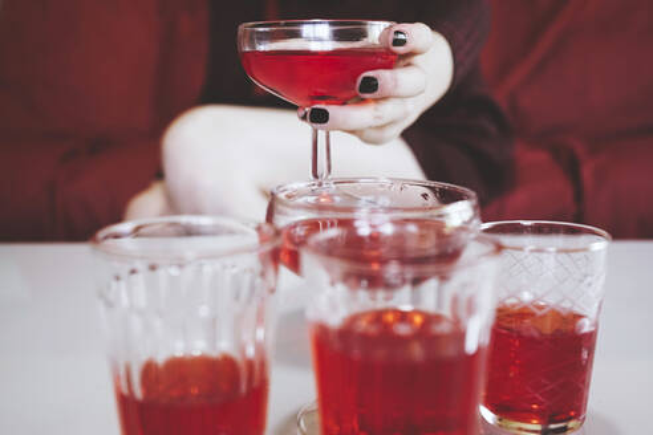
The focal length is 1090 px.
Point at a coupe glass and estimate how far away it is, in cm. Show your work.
Pixel: (313, 65)
Endpoints: (239, 52), (390, 68)
Apparent size = √((390 − 239)² + (68 − 52)²) = 152 px
Physical size ≈ 9.2 cm
Depth = focal length × physical size ÷ apparent size = 1090 × 9.2 ÷ 152 = 66.0 cm
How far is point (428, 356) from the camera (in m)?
0.442
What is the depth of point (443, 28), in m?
0.953
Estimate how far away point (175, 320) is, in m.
0.460
